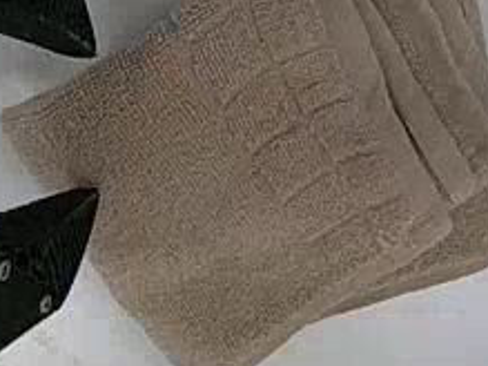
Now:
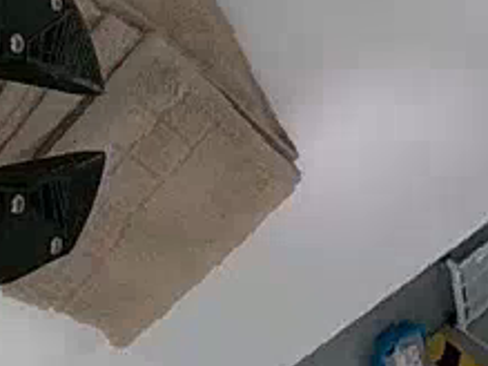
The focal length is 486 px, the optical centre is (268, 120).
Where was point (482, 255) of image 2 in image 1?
out of view
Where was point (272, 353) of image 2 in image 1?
out of view
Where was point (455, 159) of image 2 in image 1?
out of view
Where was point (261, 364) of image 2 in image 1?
out of view
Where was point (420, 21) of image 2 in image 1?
out of view
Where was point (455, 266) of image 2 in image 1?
out of view
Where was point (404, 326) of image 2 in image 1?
out of view
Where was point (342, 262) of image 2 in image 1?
out of view
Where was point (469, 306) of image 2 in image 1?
out of view
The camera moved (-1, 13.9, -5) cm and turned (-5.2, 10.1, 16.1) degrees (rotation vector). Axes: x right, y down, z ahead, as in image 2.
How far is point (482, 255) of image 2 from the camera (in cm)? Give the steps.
Same point in image 1: out of view, so can't triangulate
Depth by eye: about 198.1 cm
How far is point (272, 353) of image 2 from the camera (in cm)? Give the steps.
Same point in image 1: out of view, so can't triangulate
Depth by eye: about 45.4 cm
